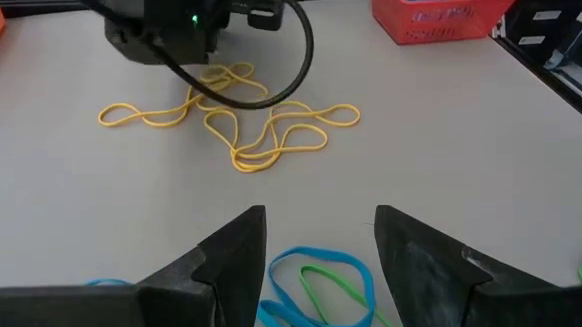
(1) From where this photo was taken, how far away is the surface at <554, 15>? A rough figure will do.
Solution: Roughly 53 centimeters from the viewpoint.
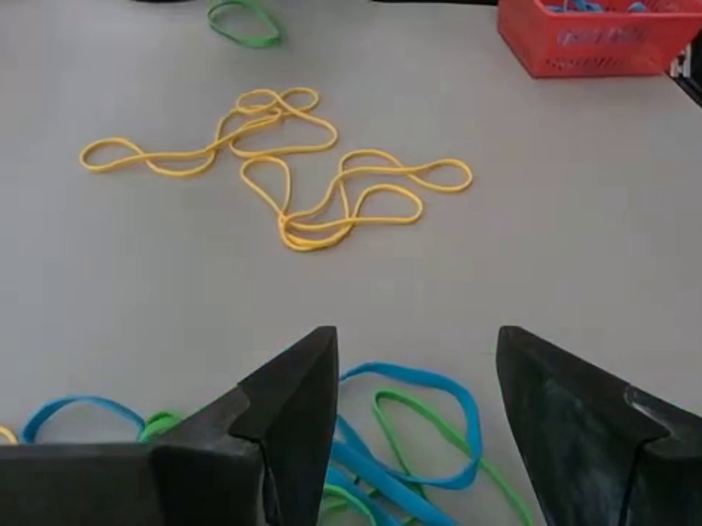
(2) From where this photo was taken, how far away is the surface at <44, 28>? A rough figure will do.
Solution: Roughly 40 centimeters from the viewpoint.
